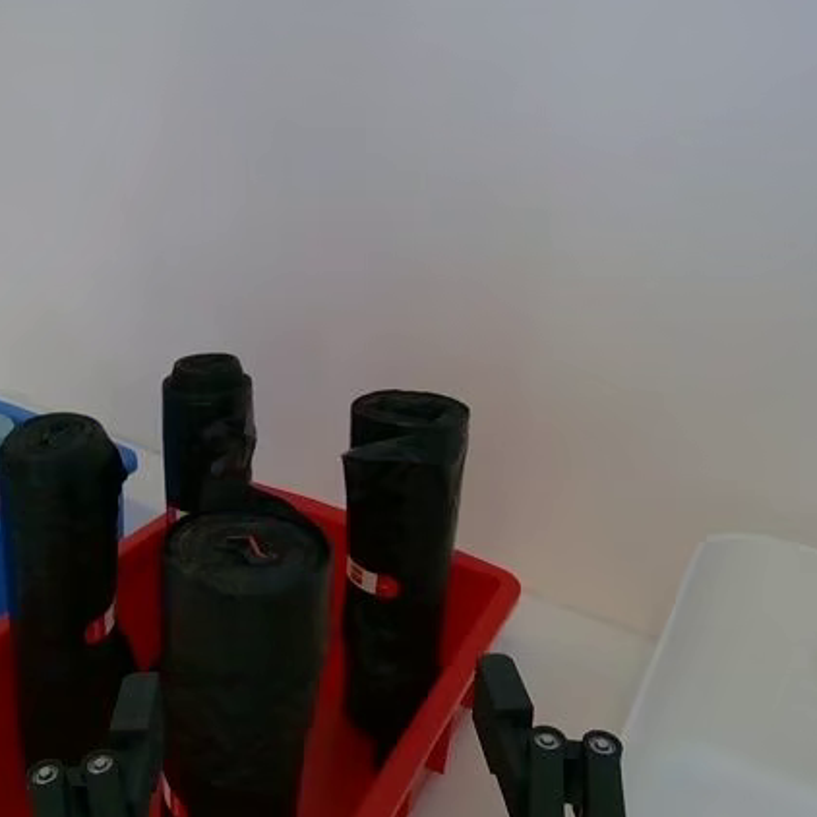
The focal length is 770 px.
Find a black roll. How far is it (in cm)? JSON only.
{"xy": [60, 467], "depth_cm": 24.7}
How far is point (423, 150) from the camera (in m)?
0.414
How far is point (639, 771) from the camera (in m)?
0.336
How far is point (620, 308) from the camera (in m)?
0.388
